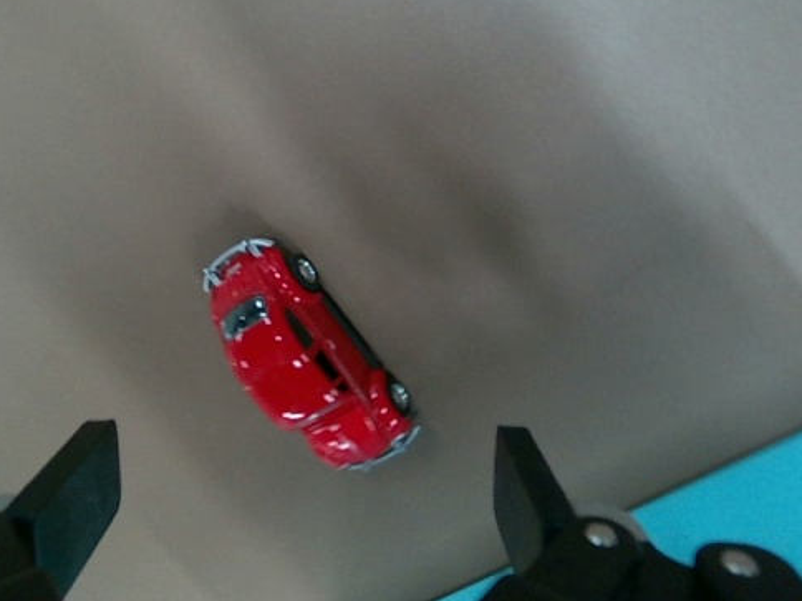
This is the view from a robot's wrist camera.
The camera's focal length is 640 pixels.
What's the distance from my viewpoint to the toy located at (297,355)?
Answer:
0.252 m.
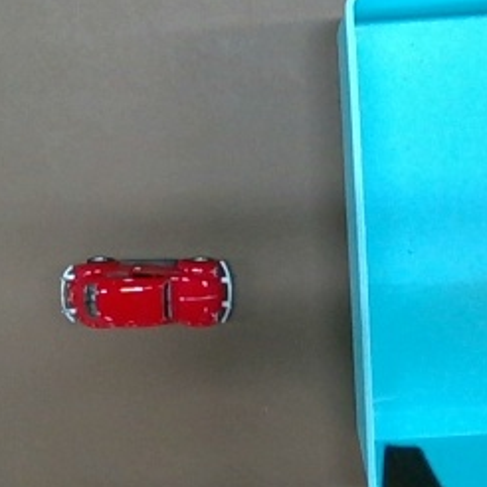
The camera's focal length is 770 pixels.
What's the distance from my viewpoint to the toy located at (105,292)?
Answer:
0.502 m.
